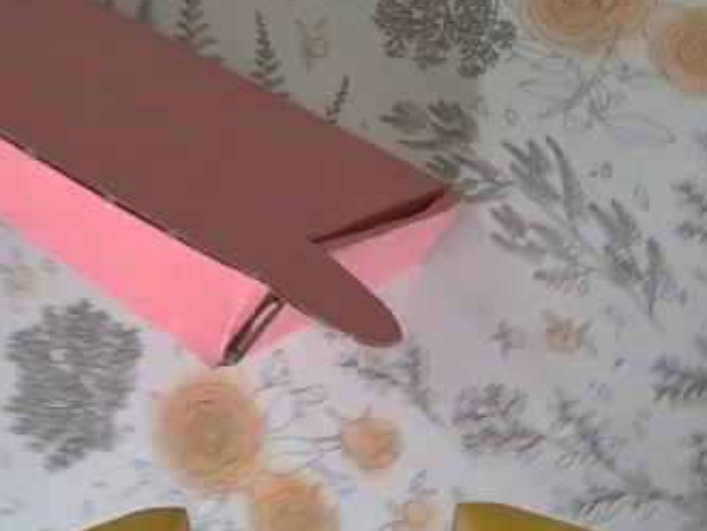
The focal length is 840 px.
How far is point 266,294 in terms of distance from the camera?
145 millimetres

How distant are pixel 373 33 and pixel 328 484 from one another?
0.15 metres

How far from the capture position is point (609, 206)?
262 millimetres

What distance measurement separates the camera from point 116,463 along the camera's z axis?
0.30 metres

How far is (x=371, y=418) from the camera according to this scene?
0.28m

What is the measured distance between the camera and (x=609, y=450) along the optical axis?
257 mm

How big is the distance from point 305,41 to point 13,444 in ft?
0.61

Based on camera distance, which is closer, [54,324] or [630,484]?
[630,484]

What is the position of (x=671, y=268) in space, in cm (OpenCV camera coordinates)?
(9.5, 0.1, 25.6)

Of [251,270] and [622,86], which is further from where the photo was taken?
[622,86]

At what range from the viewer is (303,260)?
0.16 m

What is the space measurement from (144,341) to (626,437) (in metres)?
0.17

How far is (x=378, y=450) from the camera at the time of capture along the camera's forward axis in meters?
0.28

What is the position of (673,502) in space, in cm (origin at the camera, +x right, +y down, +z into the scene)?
(9.3, 6.9, 25.2)

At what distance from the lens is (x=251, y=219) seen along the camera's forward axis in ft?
0.54

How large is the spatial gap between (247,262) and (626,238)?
154mm

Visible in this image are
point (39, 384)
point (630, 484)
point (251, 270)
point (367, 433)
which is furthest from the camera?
point (39, 384)

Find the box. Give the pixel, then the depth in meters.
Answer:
(50,125), 0.159 meters
